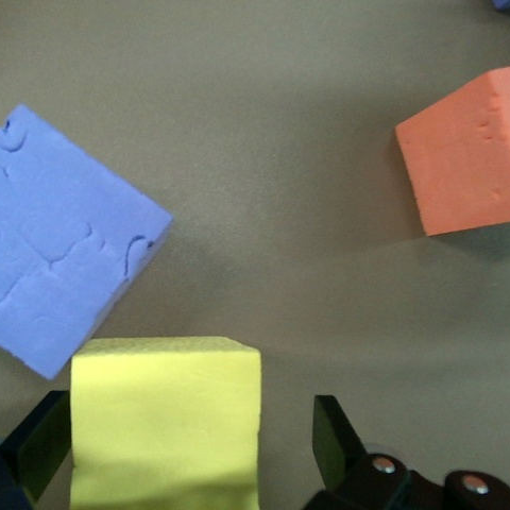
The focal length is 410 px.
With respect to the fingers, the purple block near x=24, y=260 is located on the left.
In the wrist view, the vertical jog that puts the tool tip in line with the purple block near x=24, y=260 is 0.066 m up.
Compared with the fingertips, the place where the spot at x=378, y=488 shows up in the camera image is lower.
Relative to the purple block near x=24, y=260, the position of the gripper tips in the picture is lower.
